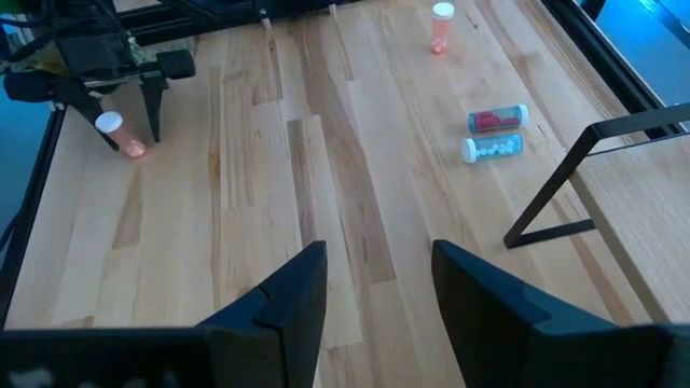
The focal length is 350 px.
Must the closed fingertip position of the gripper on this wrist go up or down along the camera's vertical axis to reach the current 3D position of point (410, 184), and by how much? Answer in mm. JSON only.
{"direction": "up", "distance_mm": 29}

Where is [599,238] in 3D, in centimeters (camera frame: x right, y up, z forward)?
(24.9, -4.5, 34.8)

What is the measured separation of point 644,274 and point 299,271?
7.94 inches

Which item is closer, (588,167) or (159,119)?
(588,167)

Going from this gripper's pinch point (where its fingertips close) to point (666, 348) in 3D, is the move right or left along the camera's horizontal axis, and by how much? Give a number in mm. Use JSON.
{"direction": "right", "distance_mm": 22}

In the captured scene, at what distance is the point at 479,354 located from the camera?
0.076 metres

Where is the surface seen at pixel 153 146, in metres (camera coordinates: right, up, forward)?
(-0.259, 0.063, 0.452)

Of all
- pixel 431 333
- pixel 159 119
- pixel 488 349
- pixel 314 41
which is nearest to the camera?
pixel 488 349

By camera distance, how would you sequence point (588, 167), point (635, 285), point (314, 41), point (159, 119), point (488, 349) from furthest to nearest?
1. point (314, 41)
2. point (159, 119)
3. point (588, 167)
4. point (635, 285)
5. point (488, 349)

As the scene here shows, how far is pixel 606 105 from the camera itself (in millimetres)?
425

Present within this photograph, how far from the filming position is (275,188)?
40.7cm

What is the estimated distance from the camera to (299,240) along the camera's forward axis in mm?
372

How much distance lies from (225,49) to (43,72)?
0.232m

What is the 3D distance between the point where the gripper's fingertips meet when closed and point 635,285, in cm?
17.0

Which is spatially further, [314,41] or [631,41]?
[631,41]

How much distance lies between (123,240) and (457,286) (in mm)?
416

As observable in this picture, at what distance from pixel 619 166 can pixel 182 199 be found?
415mm

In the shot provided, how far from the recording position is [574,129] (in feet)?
1.352

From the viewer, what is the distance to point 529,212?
286 mm

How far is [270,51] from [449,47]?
0.263 meters

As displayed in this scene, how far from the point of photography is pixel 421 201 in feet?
1.259

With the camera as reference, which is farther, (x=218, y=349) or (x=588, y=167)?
(x=588, y=167)

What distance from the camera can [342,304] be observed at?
338mm

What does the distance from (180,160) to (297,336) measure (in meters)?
0.427

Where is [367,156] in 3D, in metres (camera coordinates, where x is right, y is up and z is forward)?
(0.017, 0.045, 0.417)

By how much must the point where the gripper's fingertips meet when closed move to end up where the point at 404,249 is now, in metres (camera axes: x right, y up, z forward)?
(0.043, -0.038, 0.250)

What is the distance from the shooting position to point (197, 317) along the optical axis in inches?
13.46
